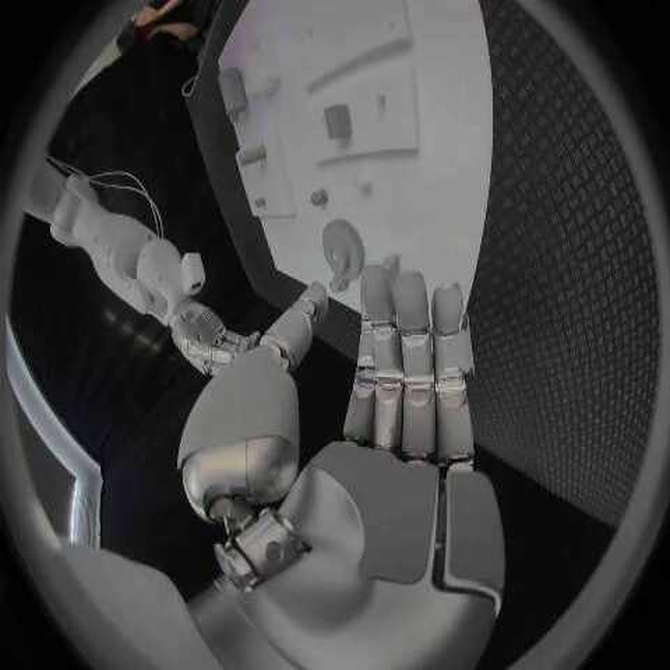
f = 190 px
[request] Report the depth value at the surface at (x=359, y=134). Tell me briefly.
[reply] 12.1cm.
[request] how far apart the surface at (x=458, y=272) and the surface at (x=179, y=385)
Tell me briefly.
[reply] About 160.6cm.
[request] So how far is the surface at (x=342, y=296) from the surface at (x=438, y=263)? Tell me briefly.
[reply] Best guess: 15.3cm.
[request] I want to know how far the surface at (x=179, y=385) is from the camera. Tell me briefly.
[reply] Estimated at 107.5cm.
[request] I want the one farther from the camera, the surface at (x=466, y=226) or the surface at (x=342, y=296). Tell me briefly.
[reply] I'd go with the surface at (x=342, y=296).
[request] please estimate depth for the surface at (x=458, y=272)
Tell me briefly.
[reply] It's 13.9cm away.
